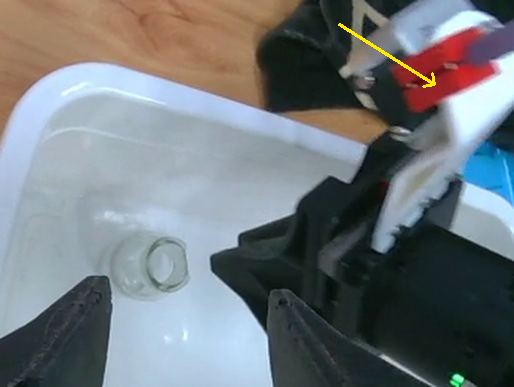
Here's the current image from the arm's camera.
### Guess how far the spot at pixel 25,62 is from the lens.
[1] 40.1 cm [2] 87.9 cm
1

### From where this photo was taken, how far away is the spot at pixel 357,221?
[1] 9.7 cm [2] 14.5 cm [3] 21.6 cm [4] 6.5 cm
3

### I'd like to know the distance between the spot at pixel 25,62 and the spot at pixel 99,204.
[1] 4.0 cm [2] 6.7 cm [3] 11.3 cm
3

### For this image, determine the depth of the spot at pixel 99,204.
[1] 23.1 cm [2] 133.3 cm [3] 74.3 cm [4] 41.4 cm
4

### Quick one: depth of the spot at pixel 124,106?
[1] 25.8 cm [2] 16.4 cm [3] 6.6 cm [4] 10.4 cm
1

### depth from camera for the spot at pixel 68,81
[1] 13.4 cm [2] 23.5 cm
2

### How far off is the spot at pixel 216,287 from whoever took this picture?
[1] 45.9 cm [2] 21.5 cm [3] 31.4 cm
1

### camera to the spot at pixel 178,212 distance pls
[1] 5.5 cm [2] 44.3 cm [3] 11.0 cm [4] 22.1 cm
2

